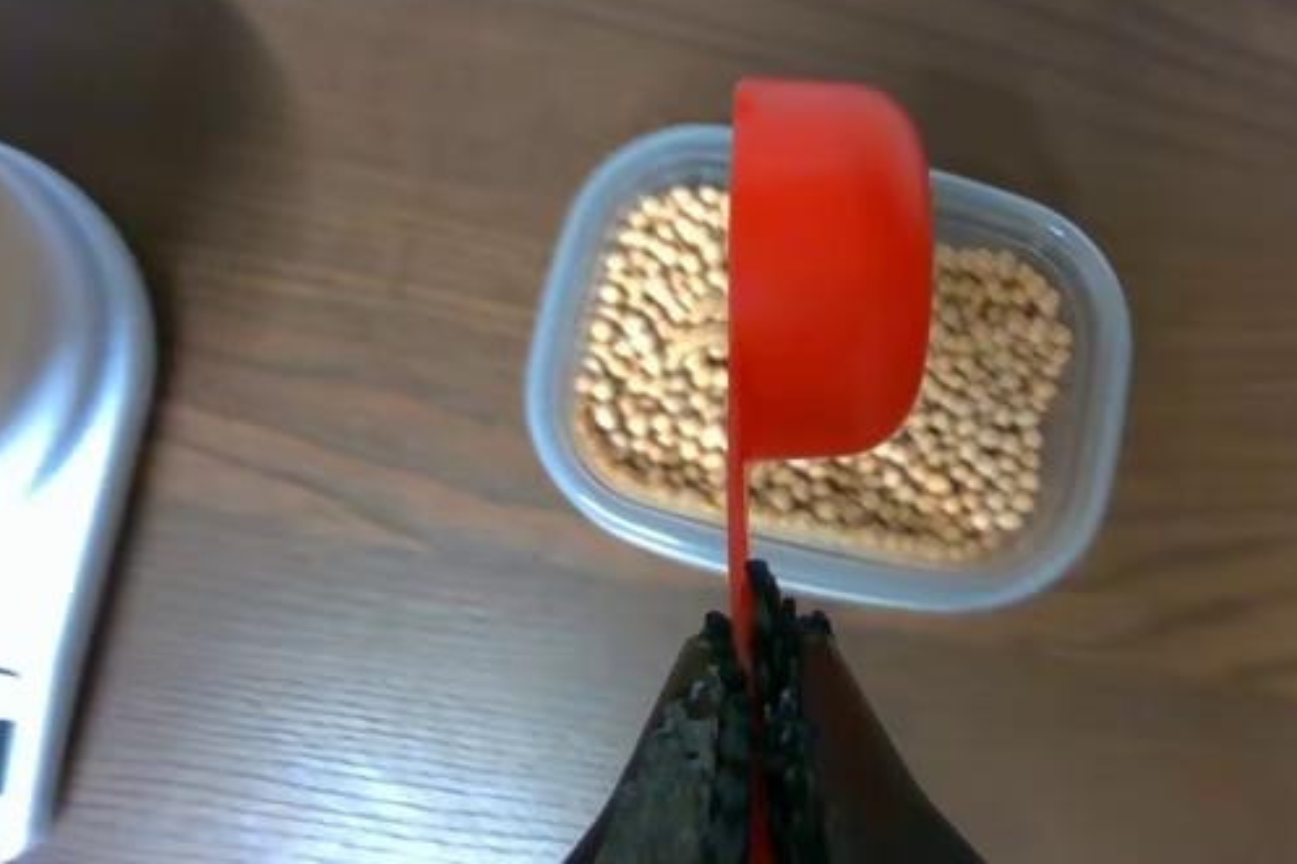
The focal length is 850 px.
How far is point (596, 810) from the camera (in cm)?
28.3
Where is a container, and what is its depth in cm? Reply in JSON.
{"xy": [679, 157], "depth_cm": 23.4}
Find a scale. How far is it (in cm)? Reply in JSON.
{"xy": [30, 338], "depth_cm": 23.9}
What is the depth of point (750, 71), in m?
0.310
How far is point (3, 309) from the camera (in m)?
0.225
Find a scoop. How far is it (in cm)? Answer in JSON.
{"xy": [831, 199], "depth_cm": 11.2}
